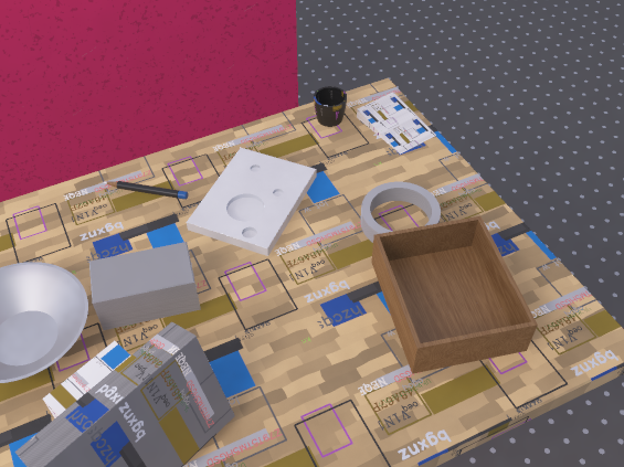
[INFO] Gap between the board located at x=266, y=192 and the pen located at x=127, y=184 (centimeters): 2.7 cm
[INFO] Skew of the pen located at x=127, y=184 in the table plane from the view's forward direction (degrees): 77 deg
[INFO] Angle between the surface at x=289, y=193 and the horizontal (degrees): 0 deg
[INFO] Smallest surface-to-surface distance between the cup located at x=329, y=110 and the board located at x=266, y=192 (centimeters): 9.7 cm
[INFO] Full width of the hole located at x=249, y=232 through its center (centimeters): 1.8 cm
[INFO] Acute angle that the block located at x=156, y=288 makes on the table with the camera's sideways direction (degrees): 15 deg
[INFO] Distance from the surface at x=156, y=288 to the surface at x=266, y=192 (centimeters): 21.9 cm
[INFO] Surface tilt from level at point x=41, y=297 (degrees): 40 deg
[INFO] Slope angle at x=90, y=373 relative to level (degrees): 0 deg
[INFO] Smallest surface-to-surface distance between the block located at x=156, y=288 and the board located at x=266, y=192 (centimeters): 5.5 cm
